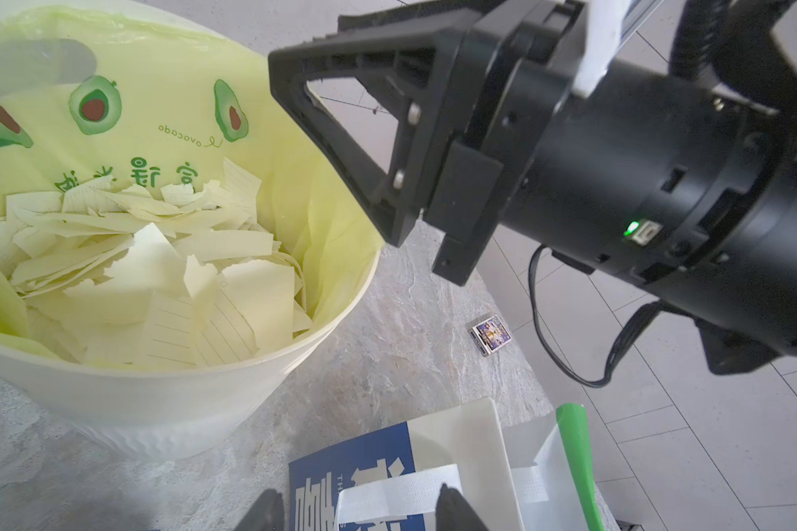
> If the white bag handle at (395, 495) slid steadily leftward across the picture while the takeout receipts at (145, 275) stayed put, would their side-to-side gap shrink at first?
yes
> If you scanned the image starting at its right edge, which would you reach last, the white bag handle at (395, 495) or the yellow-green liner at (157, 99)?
the yellow-green liner
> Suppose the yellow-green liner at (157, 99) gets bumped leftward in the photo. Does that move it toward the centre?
no
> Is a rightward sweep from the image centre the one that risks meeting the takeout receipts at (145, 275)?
no
